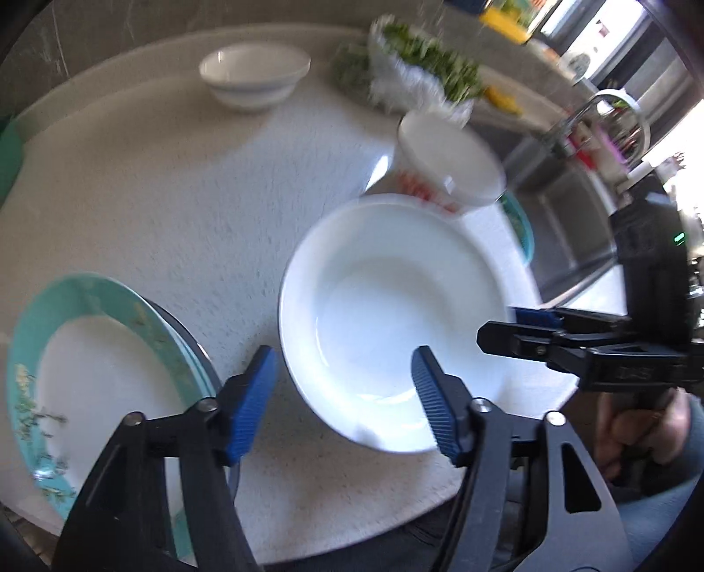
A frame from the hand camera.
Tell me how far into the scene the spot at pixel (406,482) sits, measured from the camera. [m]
0.182 meters.

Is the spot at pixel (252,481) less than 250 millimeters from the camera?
Yes.

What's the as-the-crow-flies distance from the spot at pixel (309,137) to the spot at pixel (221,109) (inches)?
5.2 inches.

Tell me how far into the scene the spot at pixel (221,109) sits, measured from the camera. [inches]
10.9 inches.

